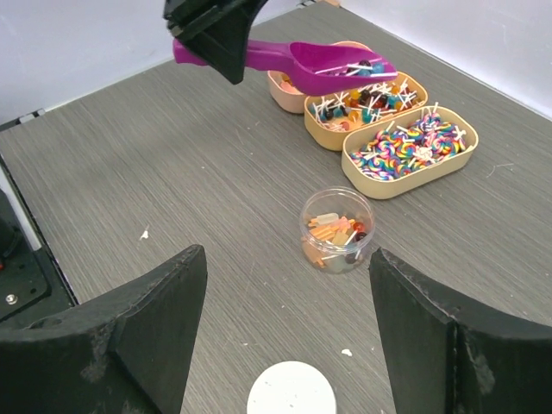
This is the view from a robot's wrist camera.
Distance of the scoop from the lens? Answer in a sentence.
Relative to the camera, the scoop sits at a depth of 382 millimeters.
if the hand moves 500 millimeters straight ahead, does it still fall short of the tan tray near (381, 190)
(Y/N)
N
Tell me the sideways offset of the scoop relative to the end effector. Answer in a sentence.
Taken left-right from the claw, the scoop is located 38 millimeters right.
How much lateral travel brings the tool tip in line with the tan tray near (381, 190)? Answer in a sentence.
To line the gripper up with the tan tray near (381, 190), it needs to move 115 millimeters right.
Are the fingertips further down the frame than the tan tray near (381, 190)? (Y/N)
Y.
